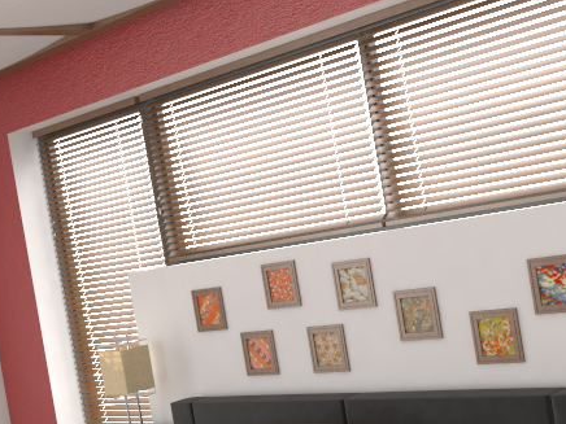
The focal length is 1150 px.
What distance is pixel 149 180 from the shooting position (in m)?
6.01

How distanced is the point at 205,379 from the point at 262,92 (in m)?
1.37

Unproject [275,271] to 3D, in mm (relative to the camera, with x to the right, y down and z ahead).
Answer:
(-33, 262, 5048)

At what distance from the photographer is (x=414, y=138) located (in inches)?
193

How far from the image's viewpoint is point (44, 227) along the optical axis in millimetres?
6633

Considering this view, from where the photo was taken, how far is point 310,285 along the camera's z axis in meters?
4.92

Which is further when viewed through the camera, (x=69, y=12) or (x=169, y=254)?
(x=169, y=254)

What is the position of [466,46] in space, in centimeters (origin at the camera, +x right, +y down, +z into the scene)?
(71, -64, 463)

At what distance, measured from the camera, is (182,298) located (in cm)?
549

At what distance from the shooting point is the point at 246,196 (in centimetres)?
552

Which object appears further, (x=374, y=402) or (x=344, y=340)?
(x=344, y=340)

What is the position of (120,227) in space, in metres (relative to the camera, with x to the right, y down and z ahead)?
(-0.89, 0.08, 6.23)

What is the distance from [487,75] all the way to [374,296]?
961 mm

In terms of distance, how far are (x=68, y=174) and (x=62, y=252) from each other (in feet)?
1.49

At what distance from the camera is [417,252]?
4.53 meters

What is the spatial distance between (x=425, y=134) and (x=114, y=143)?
6.50ft

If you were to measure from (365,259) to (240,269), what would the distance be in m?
0.73

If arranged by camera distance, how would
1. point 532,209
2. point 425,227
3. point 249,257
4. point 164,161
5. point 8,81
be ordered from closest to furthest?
point 532,209
point 425,227
point 249,257
point 164,161
point 8,81

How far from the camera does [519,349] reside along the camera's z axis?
424cm

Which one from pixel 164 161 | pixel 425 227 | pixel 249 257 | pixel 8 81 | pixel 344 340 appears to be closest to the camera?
pixel 425 227

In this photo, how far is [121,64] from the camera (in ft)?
19.0

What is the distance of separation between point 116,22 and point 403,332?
2005 mm

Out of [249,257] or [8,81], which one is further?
[8,81]
